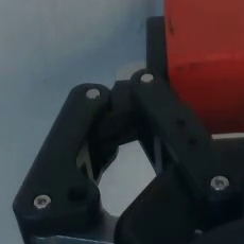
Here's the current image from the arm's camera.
Pixel (x=9, y=85) has a depth from the camera of 30.9 cm.
Pixel (x=170, y=105) is at a depth of 16.6 cm.
The camera is separated from pixel (x=129, y=5) by 27.8 cm.
The camera depth at pixel (x=43, y=13) is 28.0 cm.
Between pixel (x=108, y=185) and pixel (x=94, y=243), the one more in the foreground is pixel (x=94, y=243).
As far as I can tell, pixel (x=65, y=241) is 15.4 cm from the camera.
The 3D distance between pixel (x=170, y=105) and pixel (x=65, y=241) comes to 4.3 cm.
